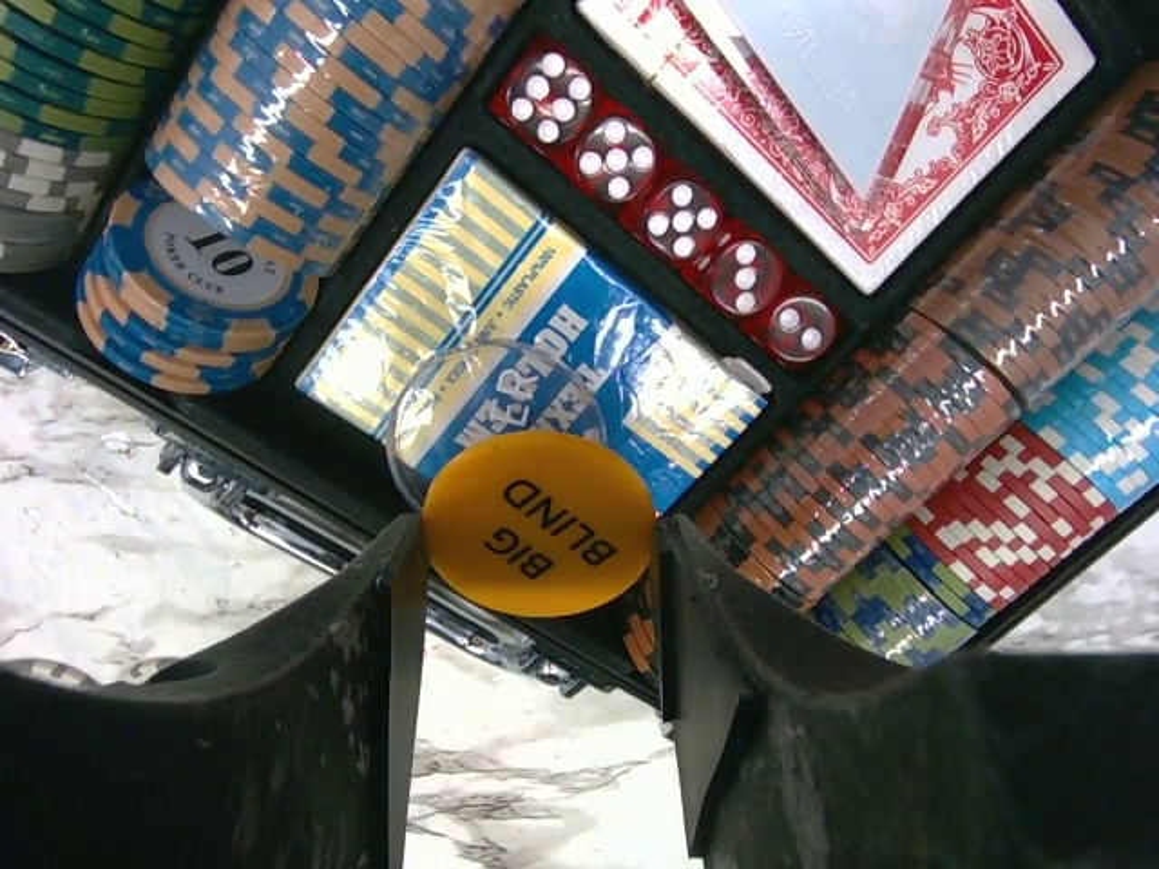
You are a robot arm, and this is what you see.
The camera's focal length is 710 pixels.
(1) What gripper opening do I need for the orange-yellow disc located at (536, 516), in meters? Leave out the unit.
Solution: 0.045
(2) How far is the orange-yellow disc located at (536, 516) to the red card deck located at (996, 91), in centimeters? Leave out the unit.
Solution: 13.2
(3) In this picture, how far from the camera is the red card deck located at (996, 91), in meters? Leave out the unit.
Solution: 0.149
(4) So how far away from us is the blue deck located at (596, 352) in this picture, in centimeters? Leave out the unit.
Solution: 16.2
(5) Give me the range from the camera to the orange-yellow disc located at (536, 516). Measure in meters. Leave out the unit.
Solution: 0.144
